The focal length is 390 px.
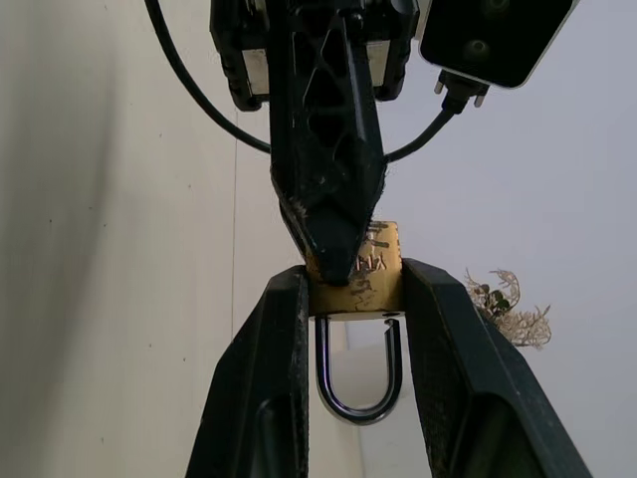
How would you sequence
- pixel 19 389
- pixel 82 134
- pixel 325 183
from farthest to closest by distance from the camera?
1. pixel 82 134
2. pixel 19 389
3. pixel 325 183

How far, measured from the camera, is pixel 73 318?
0.178m

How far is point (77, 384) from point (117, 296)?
0.049 meters

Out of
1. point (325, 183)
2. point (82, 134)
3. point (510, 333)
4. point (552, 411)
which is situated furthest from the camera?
point (510, 333)

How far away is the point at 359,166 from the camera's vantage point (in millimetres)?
88

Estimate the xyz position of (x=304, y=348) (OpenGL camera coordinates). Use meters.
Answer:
(-0.002, -0.021, -0.076)

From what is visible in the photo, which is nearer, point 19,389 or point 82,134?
point 19,389

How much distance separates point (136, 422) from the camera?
0.668ft

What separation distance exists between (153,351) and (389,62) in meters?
0.197

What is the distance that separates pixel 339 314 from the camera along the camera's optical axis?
9.0 centimetres

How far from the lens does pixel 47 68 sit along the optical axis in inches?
7.60

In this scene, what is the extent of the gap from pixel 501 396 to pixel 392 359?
0.144 feet

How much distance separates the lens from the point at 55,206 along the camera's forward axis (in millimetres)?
182

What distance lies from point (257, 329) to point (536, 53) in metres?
0.124

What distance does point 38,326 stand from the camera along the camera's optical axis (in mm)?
161

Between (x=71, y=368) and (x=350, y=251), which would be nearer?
(x=350, y=251)

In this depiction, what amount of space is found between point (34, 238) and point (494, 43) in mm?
197

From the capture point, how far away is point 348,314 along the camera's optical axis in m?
0.090

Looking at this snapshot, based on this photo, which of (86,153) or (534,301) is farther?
(534,301)

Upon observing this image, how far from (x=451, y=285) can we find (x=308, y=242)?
0.032 m

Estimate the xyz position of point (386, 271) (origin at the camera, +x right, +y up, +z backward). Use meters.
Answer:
(0.017, -0.008, -0.093)

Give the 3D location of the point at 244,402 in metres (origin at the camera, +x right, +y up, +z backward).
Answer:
(-0.011, -0.026, -0.061)

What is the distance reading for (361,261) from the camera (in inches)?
3.61
